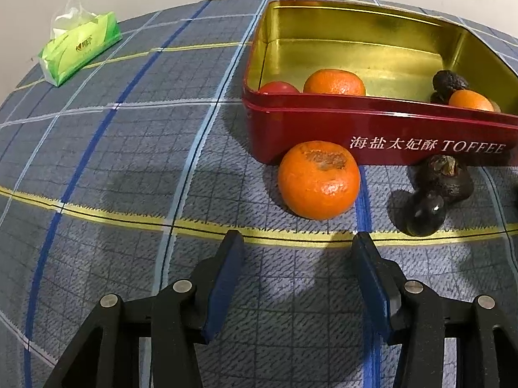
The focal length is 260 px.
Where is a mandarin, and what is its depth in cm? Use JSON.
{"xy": [320, 178], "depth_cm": 11.8}
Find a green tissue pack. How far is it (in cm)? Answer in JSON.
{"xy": [102, 35], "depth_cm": 27.1}
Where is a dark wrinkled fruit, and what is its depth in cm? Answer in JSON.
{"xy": [441, 174], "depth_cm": 13.3}
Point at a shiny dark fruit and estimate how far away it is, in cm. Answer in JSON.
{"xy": [425, 210], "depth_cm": 11.9}
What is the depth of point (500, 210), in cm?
13.8
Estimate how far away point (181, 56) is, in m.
0.250
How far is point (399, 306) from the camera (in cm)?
6.8
